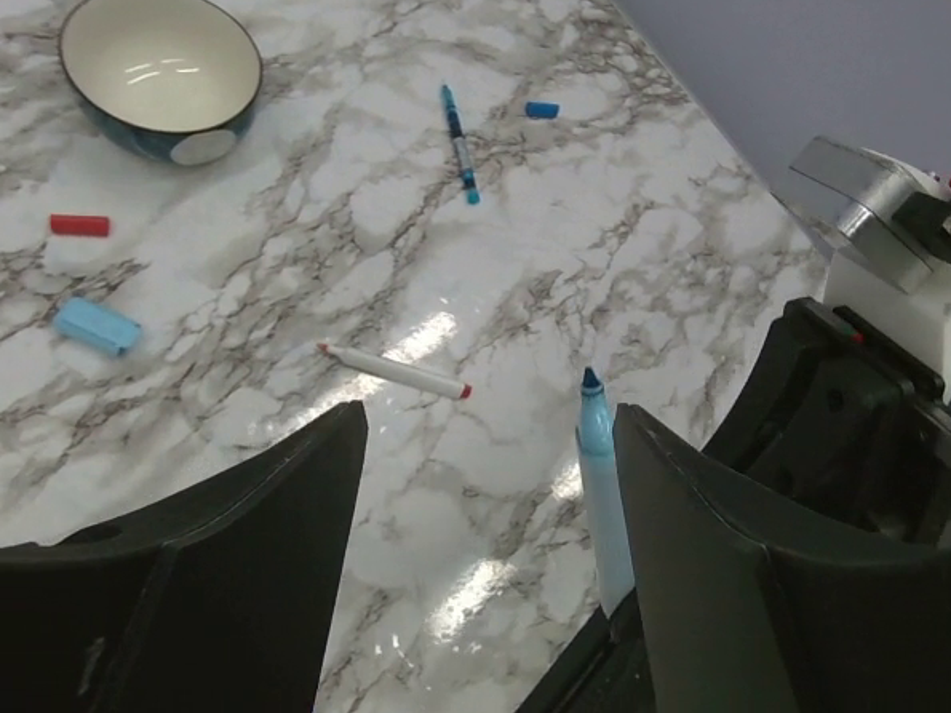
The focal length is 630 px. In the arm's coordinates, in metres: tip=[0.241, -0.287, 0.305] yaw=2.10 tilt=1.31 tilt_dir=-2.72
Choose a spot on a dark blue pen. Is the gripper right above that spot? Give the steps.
Dark blue pen: at (456, 131)
Going straight down, the gripper lands at: (322, 538)
Error right in the picture ~ 0.068 m
Error up in the picture ~ 0.336 m
Picture right, in the arm's axes = (cos(yaw), sin(yaw)) = (cos(2.10), sin(2.10)) = (-0.505, 0.863)
Picture up, in the arm's axes = (-sin(yaw), cos(yaw)) = (-0.863, -0.505)
Move = error right * picture right + error up * picture up = 0.068 * (-0.505, 0.863) + 0.336 * (-0.863, -0.505) = (-0.324, -0.111) m
New position = tip + move = (0.241, -0.287) + (-0.324, -0.111) = (-0.083, -0.398) m
Distance to move = sqrt((-0.324)**2 + (-0.111)**2) = 0.342 m
Lined up (within 0.02 m)? 0.342 >= 0.02, so no
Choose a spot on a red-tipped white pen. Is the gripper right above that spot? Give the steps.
Red-tipped white pen: at (378, 366)
Going straight down, the gripper lands at: (322, 538)
Error right in the picture ~ 0.022 m
Error up in the picture ~ 0.116 m
Picture right, in the arm's axes = (cos(yaw), sin(yaw)) = (cos(2.10), sin(2.10)) = (-0.505, 0.863)
Picture up, in the arm's axes = (-sin(yaw), cos(yaw)) = (-0.863, -0.505)
Move = error right * picture right + error up * picture up = 0.022 * (-0.505, 0.863) + 0.116 * (-0.863, -0.505) = (-0.111, -0.040) m
New position = tip + move = (0.241, -0.287) + (-0.111, -0.040) = (0.130, -0.327) m
Distance to move = sqrt((-0.111)**2 + (-0.040)**2) = 0.118 m
Lined up (within 0.02 m)? 0.118 >= 0.02, so no
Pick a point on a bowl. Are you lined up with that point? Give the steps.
Bowl: at (162, 66)
Going straight down, the gripper lands at: (322, 538)
Error right in the picture ~ -0.149 m
Error up in the picture ~ 0.297 m
Picture right, in the arm's axes = (cos(yaw), sin(yaw)) = (cos(2.10), sin(2.10)) = (-0.505, 0.863)
Picture up, in the arm's axes = (-sin(yaw), cos(yaw)) = (-0.863, -0.505)
Move = error right * picture right + error up * picture up = -0.149 * (-0.505, 0.863) + 0.297 * (-0.863, -0.505) = (-0.181, -0.279) m
New position = tip + move = (0.241, -0.287) + (-0.181, -0.279) = (0.060, -0.566) m
Distance to move = sqrt((-0.181)**2 + (-0.279)**2) = 0.333 m
Lined up (within 0.02 m)? 0.333 >= 0.02, so no
